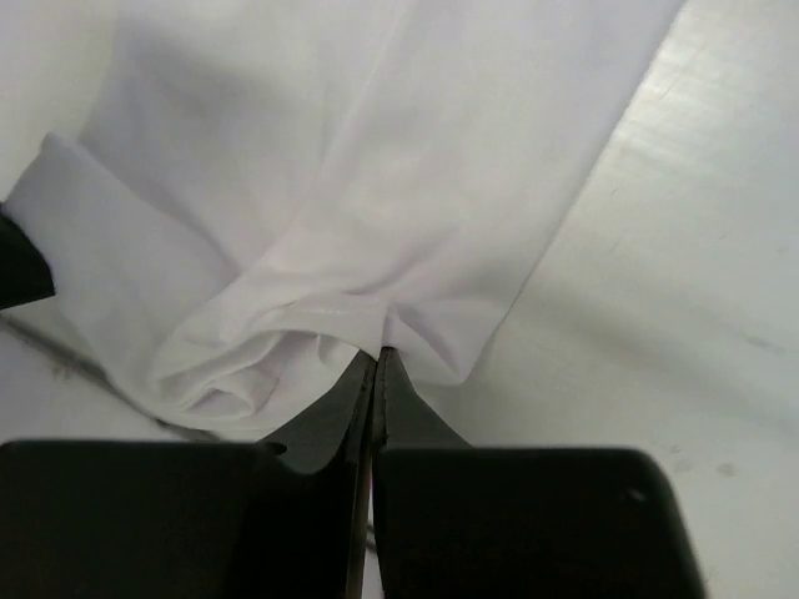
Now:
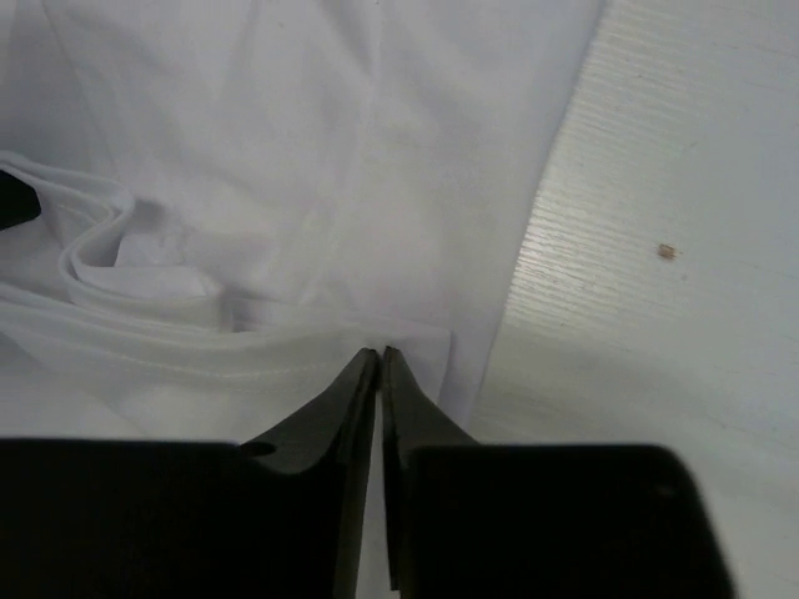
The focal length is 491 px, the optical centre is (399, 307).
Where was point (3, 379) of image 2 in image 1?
out of view
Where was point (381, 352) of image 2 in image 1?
moved
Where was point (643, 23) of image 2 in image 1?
out of view
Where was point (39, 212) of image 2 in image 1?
moved
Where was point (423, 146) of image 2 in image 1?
out of view
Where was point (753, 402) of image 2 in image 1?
out of view
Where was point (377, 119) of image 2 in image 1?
out of view
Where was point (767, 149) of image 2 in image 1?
out of view
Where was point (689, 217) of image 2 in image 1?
out of view
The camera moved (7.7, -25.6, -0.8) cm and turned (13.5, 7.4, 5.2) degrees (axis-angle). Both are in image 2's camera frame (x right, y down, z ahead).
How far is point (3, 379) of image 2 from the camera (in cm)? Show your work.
Same point in image 1: out of view, so can't triangulate
Depth by eye ≈ 21.0 cm
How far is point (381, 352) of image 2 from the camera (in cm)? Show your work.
Same point in image 1: it moved, so can't triangulate
Depth by eye ≈ 18.4 cm
